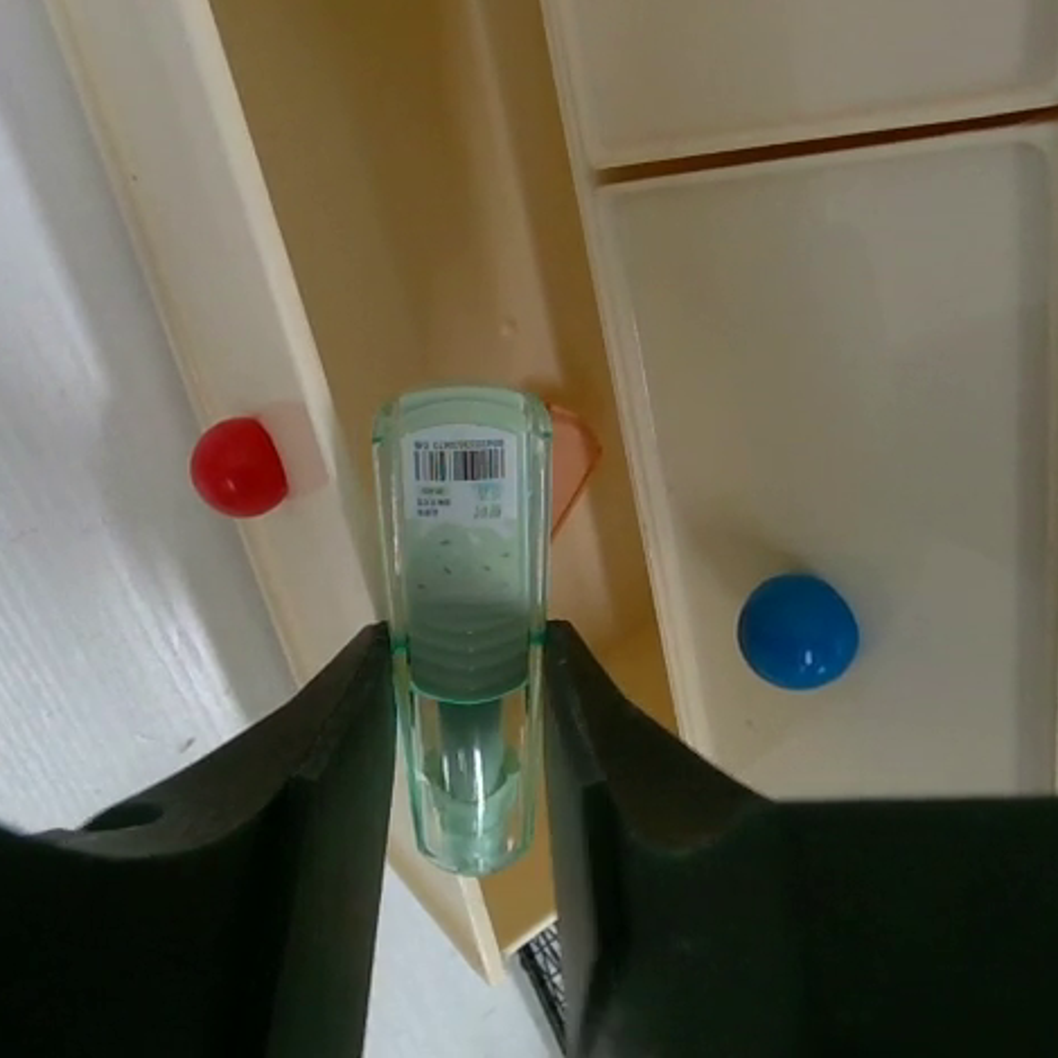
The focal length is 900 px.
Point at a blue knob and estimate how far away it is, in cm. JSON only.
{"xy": [797, 632], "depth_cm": 14.2}
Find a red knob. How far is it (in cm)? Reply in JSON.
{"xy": [242, 468], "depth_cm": 16.2}
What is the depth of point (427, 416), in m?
0.127
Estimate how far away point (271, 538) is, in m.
0.198
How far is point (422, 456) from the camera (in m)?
0.127
